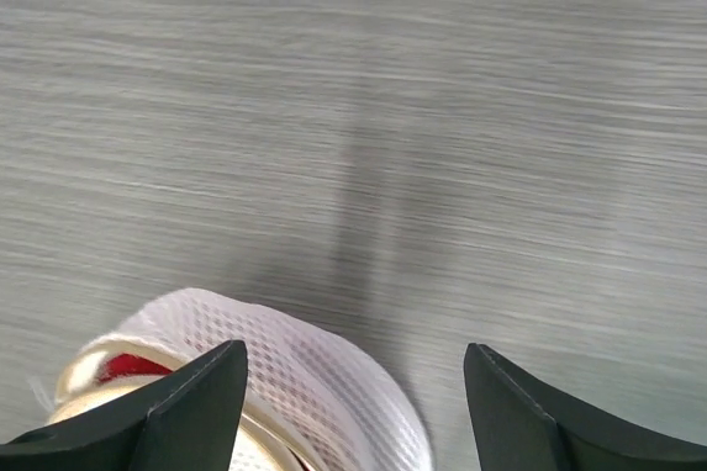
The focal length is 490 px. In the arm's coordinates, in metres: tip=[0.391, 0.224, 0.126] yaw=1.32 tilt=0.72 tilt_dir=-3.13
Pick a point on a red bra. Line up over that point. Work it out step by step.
Red bra: at (133, 366)
Going straight down, the gripper lands at: (401, 292)
Gap right in the picture ≈ -0.097 m
Gap up in the picture ≈ -0.021 m
Picture right, in the arm's axes = (cos(yaw), sin(yaw)) = (cos(1.32), sin(1.32)) = (0.248, 0.969)
Picture up, in the arm's axes = (-sin(yaw), cos(yaw)) = (-0.969, 0.248)
Move = gap right * picture right + gap up * picture up = -0.097 * (0.248, 0.969) + (-0.021) * (-0.969, 0.248) = (-0.004, -0.099) m
Goal = tip + move = (0.391, 0.224) + (-0.004, -0.099) = (0.387, 0.125) m
Length of the move = sqrt((-0.004)^2 + (-0.099)^2) = 0.099 m
Already lined up (within 0.02 m)? 0.099 >= 0.02, so no
